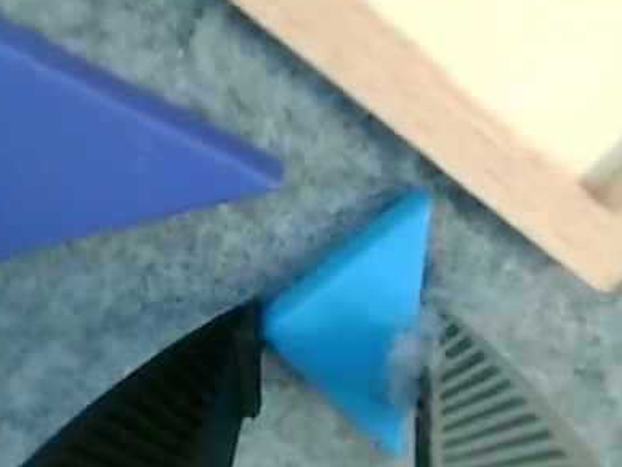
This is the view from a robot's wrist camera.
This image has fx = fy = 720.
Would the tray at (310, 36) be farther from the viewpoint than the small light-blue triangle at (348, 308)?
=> nope
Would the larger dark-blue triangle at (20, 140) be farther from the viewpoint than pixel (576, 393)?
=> nope
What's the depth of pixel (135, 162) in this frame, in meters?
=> 0.099 meters
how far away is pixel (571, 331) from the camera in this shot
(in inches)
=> 4.9 inches
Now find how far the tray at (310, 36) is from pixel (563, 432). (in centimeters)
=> 5.9 centimeters
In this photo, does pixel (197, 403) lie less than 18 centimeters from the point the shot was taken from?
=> yep
